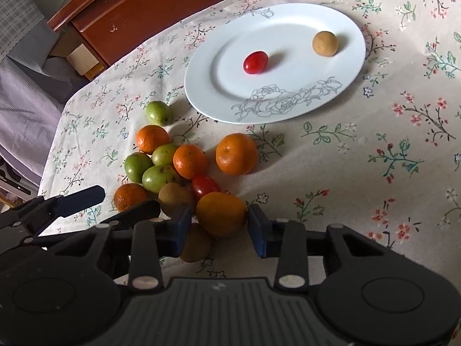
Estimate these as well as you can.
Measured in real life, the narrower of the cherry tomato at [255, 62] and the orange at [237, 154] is the cherry tomato.
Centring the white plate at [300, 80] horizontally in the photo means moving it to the left.
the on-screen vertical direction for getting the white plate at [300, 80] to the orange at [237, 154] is down
